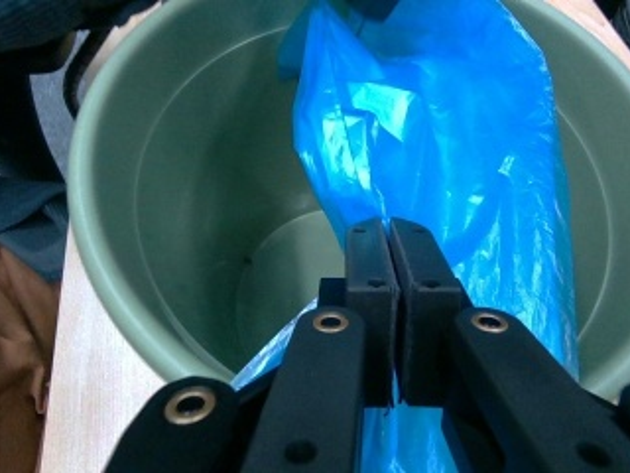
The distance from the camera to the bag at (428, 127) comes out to 0.14 m.
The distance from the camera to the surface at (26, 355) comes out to 0.32 m.
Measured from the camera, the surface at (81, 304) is 0.32 m away.
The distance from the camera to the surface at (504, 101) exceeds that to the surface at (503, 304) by 0.03 m.
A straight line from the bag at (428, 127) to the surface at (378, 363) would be 0.09 m long.
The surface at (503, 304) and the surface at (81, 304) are 0.31 m apart.
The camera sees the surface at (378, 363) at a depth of 0.08 m.
